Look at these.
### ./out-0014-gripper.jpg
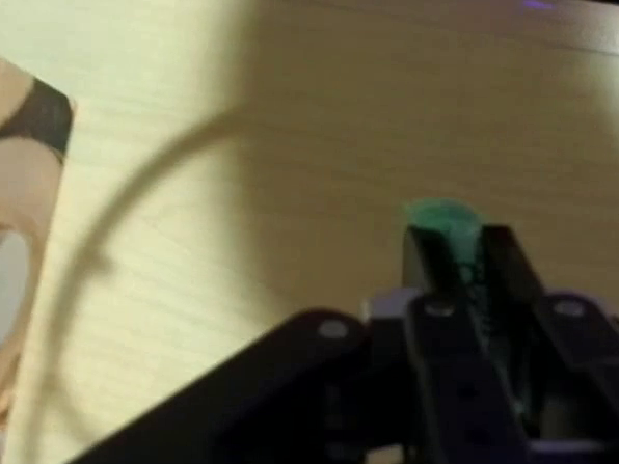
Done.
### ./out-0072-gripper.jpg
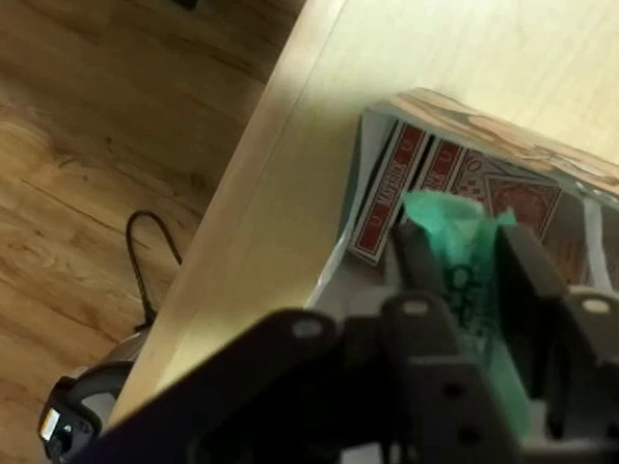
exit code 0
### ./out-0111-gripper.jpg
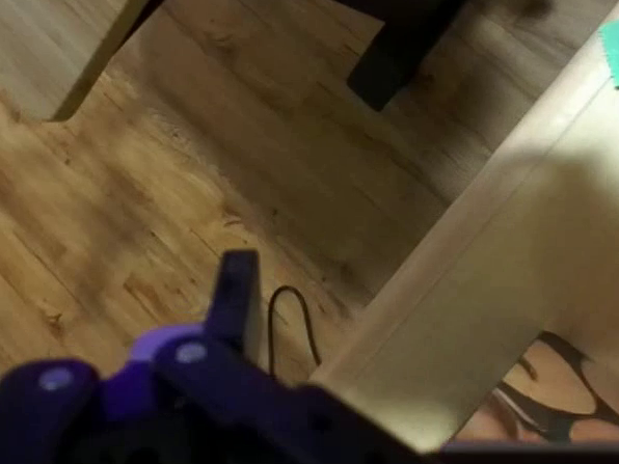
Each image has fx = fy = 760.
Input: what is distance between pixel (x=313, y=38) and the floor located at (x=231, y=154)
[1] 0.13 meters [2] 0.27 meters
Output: [2]
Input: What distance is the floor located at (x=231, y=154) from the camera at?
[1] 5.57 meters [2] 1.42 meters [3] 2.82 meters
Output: [2]
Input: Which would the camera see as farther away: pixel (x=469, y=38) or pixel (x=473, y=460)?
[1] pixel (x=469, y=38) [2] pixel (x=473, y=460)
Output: [1]
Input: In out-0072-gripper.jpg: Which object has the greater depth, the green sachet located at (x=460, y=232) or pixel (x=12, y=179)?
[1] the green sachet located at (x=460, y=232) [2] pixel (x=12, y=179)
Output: [2]
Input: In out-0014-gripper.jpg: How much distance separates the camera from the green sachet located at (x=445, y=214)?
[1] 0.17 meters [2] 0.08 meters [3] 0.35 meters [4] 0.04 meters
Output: [1]
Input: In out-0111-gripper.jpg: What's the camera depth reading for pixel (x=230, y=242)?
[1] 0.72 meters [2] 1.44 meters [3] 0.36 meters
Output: [2]
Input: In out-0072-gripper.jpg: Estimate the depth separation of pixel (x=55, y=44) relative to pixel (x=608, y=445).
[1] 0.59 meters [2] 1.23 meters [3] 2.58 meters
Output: [2]
